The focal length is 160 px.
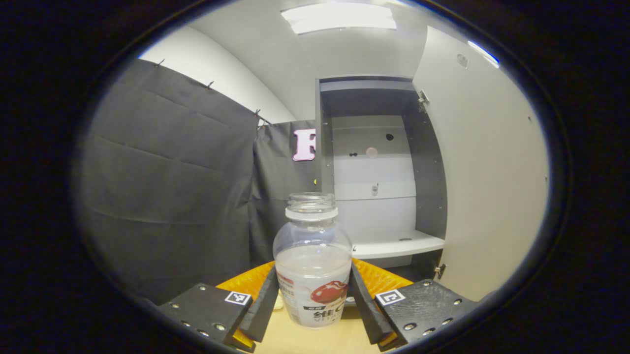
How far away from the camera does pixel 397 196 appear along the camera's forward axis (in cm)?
38.8

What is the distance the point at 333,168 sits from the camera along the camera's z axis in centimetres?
44.5

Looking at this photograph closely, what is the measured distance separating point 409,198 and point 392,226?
0.100m

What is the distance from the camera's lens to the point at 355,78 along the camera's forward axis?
34.4 cm

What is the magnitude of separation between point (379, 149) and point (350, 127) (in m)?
0.122

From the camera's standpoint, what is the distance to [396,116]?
0.419 meters

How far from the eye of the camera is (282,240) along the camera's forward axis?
112 millimetres

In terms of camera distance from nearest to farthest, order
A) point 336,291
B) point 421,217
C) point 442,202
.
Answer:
point 336,291, point 442,202, point 421,217

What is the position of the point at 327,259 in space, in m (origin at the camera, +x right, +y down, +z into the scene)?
(0.010, 0.065, 0.099)

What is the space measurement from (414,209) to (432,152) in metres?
0.189

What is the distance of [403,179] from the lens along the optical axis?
39.0cm

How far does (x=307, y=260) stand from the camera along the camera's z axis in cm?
9.8

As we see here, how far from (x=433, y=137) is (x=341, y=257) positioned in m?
0.329

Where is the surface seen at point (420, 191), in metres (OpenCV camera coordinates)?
(0.276, 0.037, 0.342)

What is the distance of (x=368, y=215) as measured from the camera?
406 mm

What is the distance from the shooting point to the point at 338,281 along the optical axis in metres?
0.094

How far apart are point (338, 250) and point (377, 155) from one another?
1.259ft

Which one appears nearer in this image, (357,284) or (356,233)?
(357,284)

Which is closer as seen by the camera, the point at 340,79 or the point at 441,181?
the point at 441,181

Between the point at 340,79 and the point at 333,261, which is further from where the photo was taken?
the point at 340,79

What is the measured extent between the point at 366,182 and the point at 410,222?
18.6cm

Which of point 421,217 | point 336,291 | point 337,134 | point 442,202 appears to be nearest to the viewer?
point 336,291

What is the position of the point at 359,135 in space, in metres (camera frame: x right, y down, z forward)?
(0.138, -0.152, 0.447)
